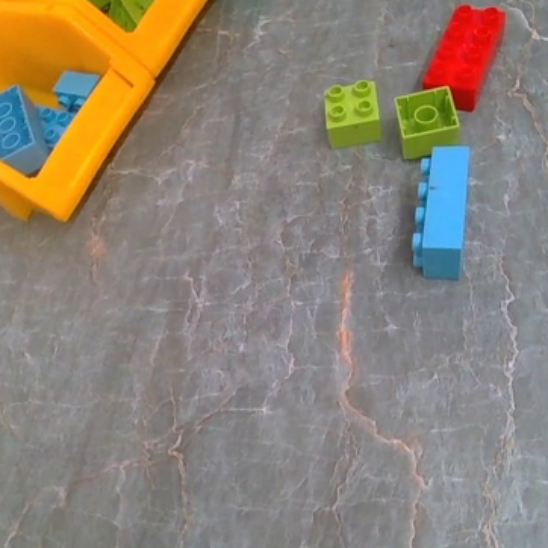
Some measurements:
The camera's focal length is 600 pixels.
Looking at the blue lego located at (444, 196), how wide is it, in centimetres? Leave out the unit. 2.6
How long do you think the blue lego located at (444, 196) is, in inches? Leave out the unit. 2.7
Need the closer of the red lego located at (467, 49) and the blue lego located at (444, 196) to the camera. blue lego
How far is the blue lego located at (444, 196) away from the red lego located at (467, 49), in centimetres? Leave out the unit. 11.3
